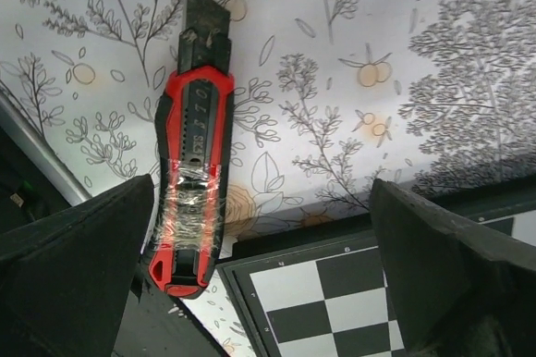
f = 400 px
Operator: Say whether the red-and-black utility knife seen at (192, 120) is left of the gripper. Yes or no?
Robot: Yes.
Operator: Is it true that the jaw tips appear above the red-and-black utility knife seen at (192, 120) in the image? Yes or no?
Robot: No.
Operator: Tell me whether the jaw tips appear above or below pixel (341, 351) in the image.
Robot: Above.
